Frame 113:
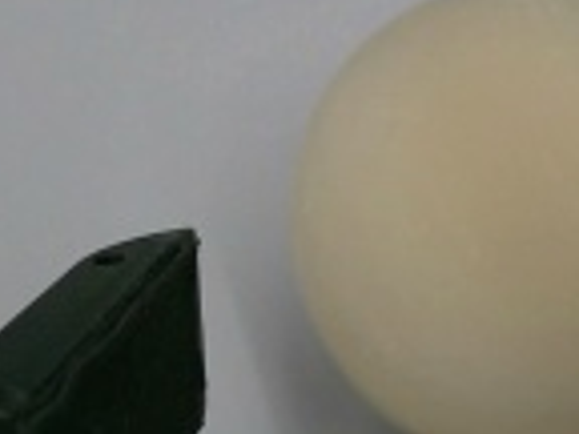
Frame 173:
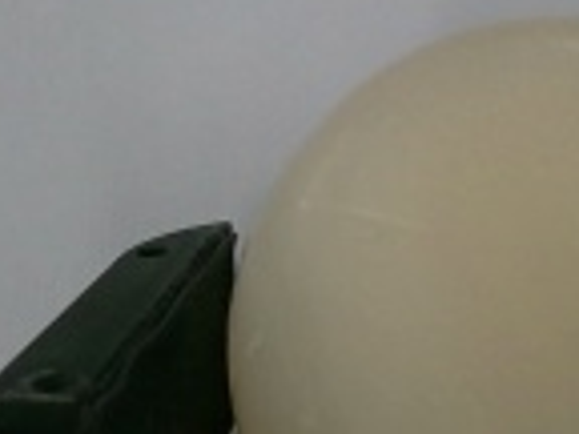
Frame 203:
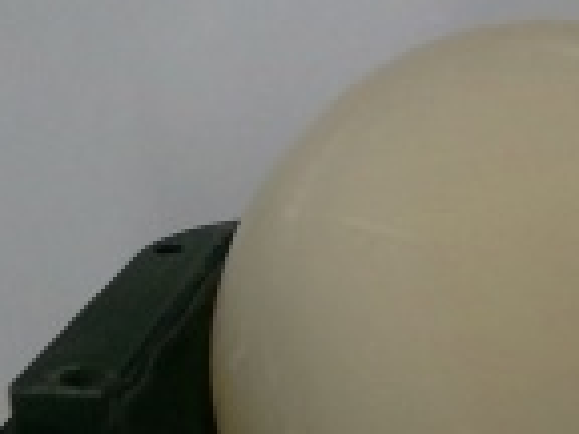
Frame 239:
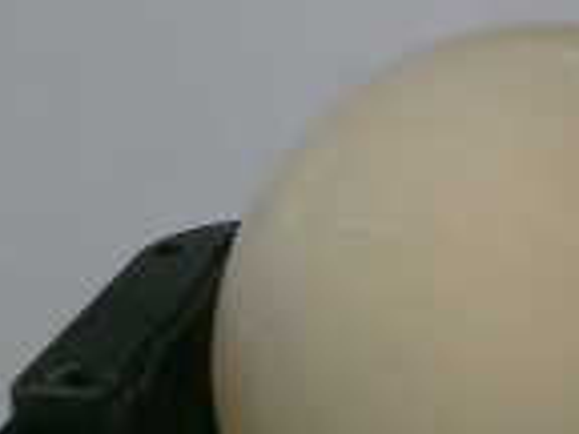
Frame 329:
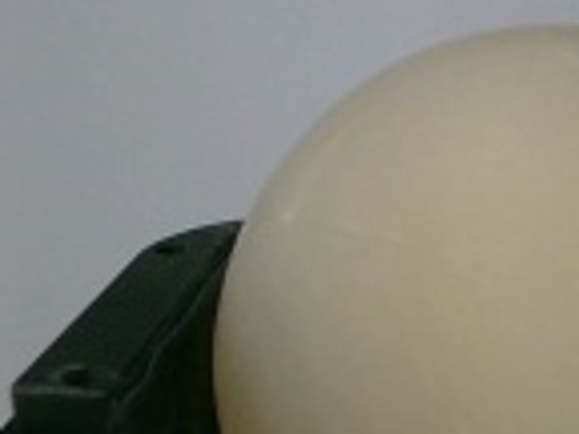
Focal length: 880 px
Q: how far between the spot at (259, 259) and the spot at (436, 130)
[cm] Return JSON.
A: {"answer_cm": 2.0}
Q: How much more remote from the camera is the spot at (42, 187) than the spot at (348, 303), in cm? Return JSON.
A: {"answer_cm": 16.5}
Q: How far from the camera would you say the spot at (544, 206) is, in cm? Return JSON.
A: {"answer_cm": 6.9}
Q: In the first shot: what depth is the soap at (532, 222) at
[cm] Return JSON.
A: {"answer_cm": 10.6}
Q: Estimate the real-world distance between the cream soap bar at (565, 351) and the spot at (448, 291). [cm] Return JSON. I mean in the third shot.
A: {"answer_cm": 1.0}
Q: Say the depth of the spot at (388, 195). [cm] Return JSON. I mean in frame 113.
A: {"answer_cm": 11.2}
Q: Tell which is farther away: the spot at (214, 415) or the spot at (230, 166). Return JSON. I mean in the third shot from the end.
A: {"answer": "spot at (230, 166)"}
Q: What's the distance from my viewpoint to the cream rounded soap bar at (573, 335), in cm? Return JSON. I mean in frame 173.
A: {"answer_cm": 6.1}
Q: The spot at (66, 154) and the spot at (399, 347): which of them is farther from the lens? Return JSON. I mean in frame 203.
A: {"answer": "spot at (66, 154)"}
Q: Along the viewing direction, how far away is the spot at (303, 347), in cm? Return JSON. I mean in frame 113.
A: {"answer_cm": 14.4}
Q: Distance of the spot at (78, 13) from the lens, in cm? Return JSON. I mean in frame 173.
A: {"answer_cm": 13.1}
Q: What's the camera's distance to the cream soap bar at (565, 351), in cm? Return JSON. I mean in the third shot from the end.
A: {"answer_cm": 6.3}
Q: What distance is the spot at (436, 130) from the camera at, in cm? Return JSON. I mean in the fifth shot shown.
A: {"answer_cm": 7.4}
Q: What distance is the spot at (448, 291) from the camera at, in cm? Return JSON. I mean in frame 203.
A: {"answer_cm": 6.8}
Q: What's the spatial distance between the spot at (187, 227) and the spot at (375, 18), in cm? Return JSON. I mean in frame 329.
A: {"answer_cm": 7.4}
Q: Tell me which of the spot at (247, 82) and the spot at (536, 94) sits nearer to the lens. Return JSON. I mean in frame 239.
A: {"answer": "spot at (536, 94)"}
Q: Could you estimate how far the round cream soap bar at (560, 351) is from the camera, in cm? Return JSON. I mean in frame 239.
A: {"answer_cm": 6.6}
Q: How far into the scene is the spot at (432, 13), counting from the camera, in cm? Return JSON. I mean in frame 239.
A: {"answer_cm": 16.5}
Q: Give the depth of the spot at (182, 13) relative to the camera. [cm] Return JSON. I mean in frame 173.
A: {"answer_cm": 12.9}
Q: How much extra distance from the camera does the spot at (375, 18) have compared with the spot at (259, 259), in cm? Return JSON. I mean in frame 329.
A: {"answer_cm": 15.3}
